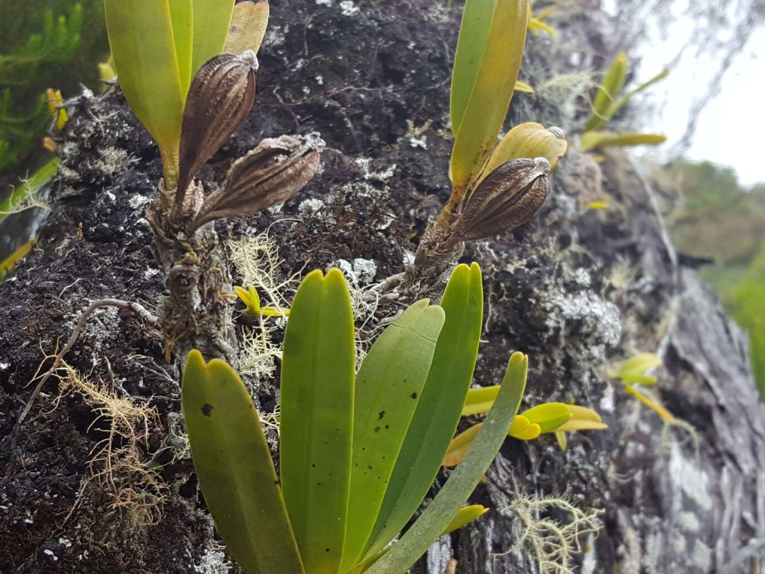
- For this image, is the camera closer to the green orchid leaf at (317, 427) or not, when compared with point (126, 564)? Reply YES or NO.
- YES
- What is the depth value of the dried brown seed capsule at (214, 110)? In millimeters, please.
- 183mm
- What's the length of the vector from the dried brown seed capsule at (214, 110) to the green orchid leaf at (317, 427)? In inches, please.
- 2.7in
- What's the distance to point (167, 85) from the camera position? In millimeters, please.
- 191mm
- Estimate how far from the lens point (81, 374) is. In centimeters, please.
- 23.3cm
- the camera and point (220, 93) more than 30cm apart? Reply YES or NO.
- NO
